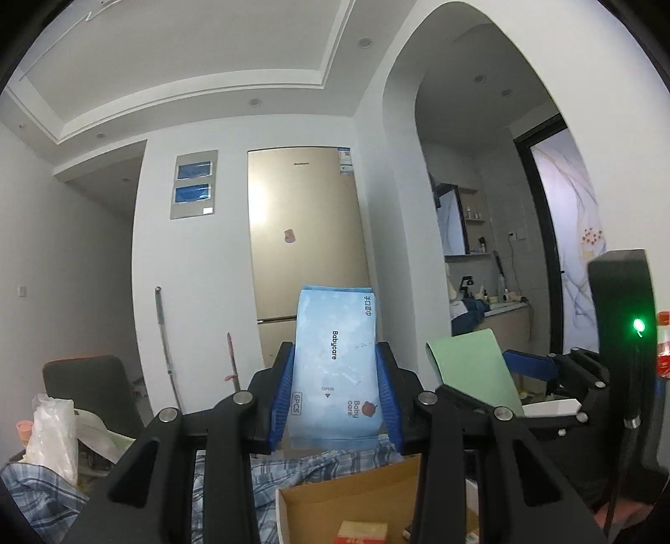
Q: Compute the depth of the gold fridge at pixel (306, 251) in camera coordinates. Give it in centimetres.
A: 112.2 cm or so.
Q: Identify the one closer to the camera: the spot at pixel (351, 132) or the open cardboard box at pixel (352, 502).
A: That's the open cardboard box at pixel (352, 502).
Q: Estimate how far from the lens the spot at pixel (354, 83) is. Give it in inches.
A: About 55.7 in.
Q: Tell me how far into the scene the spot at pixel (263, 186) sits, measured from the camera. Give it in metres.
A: About 1.098 m.
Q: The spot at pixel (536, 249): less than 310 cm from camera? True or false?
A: true
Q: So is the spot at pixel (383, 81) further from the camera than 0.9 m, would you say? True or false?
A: true
